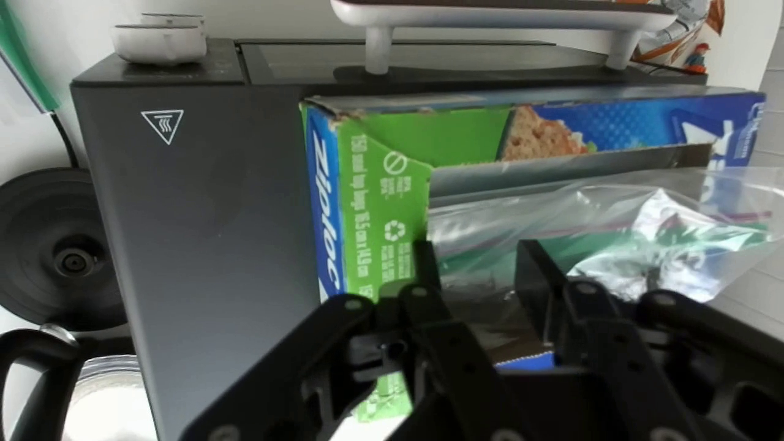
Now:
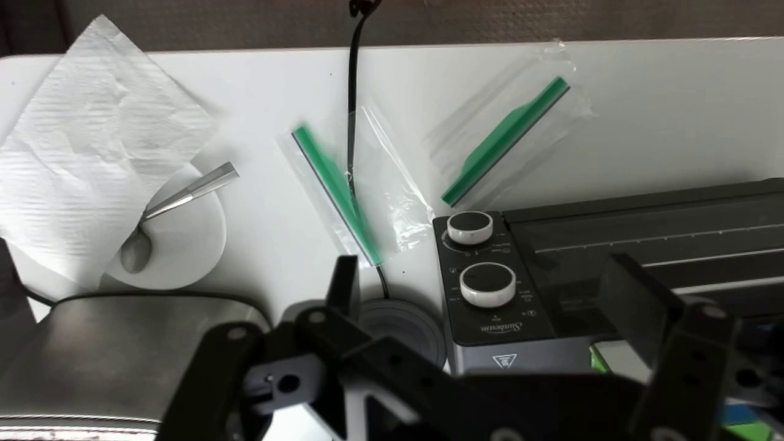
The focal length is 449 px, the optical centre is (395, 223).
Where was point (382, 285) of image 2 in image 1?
[67, 150]
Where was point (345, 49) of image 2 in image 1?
out of view
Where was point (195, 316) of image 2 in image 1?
out of view
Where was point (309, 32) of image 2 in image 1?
out of view
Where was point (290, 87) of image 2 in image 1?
out of view
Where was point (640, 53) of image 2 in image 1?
out of view
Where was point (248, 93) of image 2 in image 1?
out of view
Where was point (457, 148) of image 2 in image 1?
out of view
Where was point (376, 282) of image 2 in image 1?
[55, 143]
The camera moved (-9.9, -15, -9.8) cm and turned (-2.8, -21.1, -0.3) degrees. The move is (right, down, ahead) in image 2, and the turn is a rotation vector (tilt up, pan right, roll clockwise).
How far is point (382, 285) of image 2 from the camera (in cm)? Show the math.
In image 1: (67, 150)
Lens distortion: small
With the camera's turn undone = (67, 150) rotated by (2.8, 21.1, 0.3) degrees = (273, 140)
Shift in y = 140 − 285 = -145 px
Pixels from centre = 140 − 223 = -83 px
Depth = (focal length × move down − pixels from centre × move ahead) ÷ shift = (449 × (-15) − (-83) × (-9.8)) ÷ (-145) = (-6735 − 813.4) ÷ (-145) = -7548.4 ÷ (-145) = 52.1 cm
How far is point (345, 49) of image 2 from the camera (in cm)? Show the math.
In image 1: out of view, so can't triangulate
Estimated depth ≈ 42.9 cm
